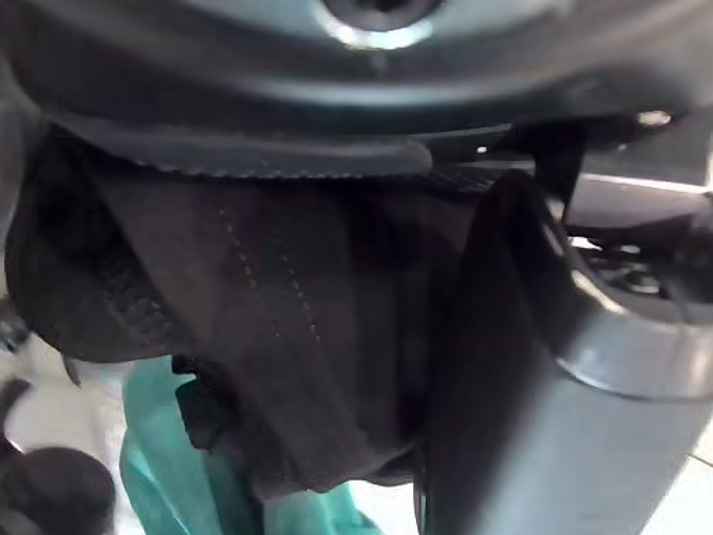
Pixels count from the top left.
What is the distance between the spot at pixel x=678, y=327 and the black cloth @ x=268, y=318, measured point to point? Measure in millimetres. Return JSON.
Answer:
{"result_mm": 59}
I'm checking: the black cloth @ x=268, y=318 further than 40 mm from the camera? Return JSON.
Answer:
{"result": true}
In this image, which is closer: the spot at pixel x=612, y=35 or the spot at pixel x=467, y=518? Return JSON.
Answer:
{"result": "spot at pixel x=612, y=35"}
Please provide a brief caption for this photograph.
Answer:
Dark fabric beside gripper parts
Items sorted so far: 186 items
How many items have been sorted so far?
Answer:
A total of 186 items have been sorted so far.
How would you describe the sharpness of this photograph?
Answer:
The photograph is somewhat soft and blurry, with limited fine detail.
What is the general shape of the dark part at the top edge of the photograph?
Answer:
Curved and rounded
